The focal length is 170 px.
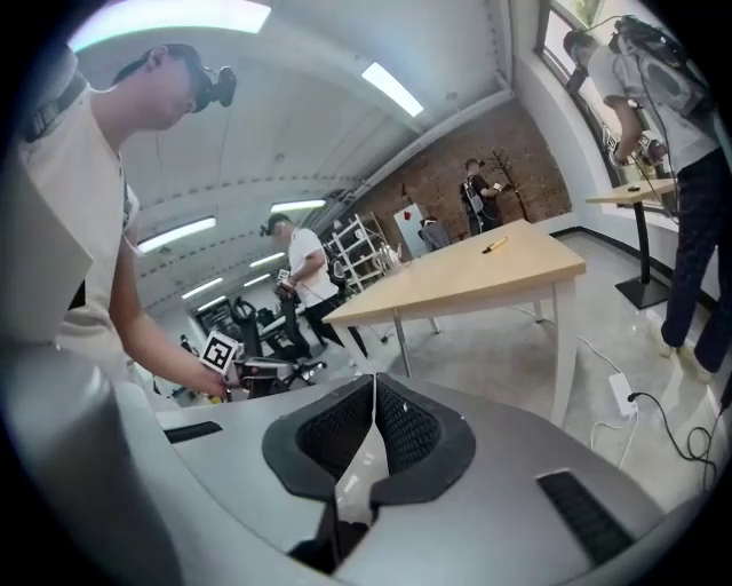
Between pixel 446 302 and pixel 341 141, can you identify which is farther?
pixel 341 141

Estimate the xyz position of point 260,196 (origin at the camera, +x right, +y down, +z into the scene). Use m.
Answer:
(-1.885, -1.620, 2.417)

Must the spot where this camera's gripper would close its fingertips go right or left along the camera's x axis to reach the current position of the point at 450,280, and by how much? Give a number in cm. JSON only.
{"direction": "right", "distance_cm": 23.7}

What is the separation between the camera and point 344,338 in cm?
87.7

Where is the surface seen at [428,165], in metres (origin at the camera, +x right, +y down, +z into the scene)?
(1.086, -2.433, 2.809)

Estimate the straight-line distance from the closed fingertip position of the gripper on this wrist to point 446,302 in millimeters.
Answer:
361

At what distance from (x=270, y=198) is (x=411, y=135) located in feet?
9.389

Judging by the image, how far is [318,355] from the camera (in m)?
2.381

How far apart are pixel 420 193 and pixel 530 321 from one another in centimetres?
305.4

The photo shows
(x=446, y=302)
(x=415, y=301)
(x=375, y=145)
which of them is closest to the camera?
(x=446, y=302)

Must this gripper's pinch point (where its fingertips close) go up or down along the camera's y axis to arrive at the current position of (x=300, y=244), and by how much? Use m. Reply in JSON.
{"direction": "up", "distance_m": 0.416}

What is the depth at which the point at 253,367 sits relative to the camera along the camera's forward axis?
29.6cm

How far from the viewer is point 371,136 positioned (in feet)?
7.464

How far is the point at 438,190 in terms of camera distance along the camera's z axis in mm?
2927

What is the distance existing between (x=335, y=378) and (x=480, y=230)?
2470 mm

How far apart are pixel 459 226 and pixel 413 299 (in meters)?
3.221

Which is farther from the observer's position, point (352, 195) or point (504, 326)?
point (352, 195)

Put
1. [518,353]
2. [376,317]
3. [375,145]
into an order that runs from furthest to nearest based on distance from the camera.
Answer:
[375,145], [518,353], [376,317]

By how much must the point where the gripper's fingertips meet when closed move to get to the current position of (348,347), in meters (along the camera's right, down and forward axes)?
(-0.117, 0.239, 0.780)

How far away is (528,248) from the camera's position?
0.379 metres

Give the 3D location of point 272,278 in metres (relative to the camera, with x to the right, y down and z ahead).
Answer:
(-3.406, -0.460, 5.490)

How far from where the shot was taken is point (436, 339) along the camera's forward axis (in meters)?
1.485

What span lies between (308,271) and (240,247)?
12.702 ft

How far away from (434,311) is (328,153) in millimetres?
3060

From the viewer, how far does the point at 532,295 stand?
11.37 inches

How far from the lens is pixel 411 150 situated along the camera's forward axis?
262.5 centimetres

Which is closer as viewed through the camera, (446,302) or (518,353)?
(446,302)
